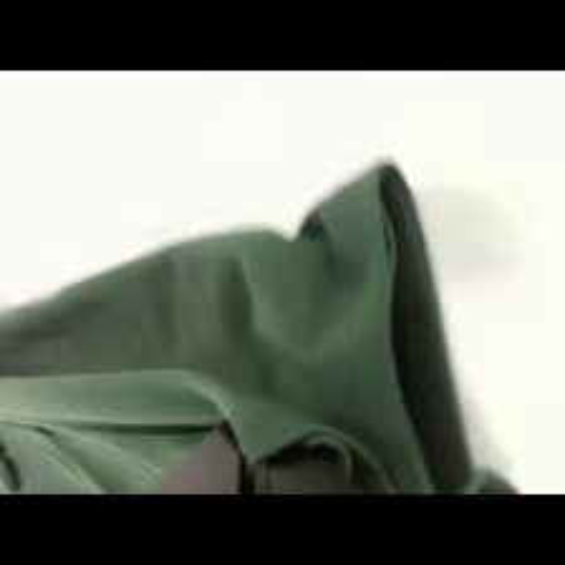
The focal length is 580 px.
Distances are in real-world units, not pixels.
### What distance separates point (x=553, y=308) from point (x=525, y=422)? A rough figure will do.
approx. 4 cm

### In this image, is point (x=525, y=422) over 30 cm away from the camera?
no

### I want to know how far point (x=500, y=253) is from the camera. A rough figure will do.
approx. 17 cm

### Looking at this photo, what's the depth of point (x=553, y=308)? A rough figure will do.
approx. 16 cm

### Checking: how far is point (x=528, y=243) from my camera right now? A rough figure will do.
approx. 16 cm

